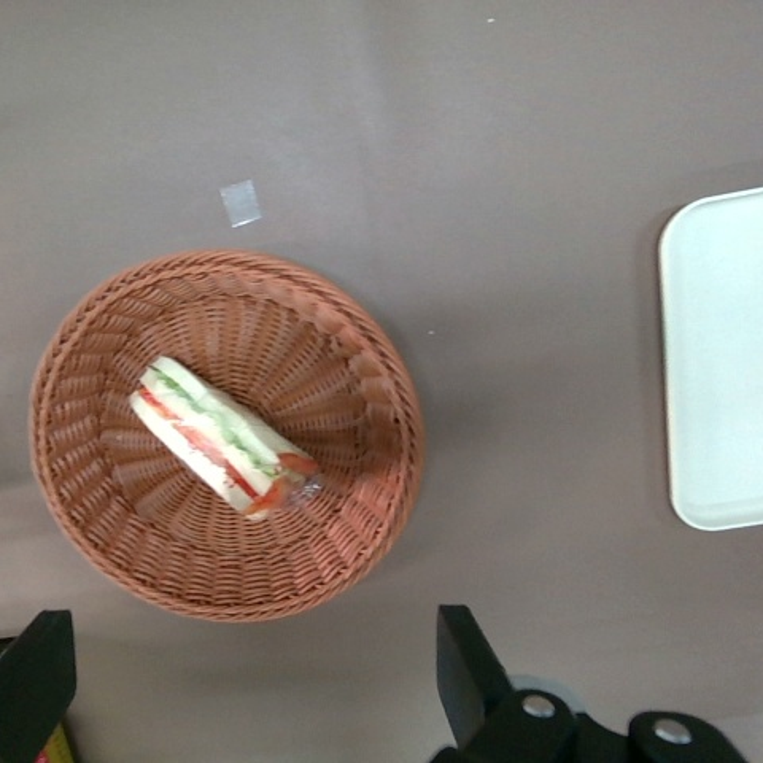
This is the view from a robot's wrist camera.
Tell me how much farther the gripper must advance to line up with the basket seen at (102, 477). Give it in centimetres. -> 33.3 cm.
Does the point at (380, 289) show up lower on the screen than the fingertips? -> No.
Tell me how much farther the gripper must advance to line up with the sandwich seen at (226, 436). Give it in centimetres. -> 27.8 cm.
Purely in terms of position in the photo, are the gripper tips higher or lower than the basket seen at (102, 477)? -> Lower.
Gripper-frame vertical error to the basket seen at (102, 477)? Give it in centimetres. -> 7.5 cm down.
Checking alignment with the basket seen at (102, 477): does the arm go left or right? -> Left.
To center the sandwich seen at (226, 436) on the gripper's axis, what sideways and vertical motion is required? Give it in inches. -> 1.4 in left and 1.1 in down.
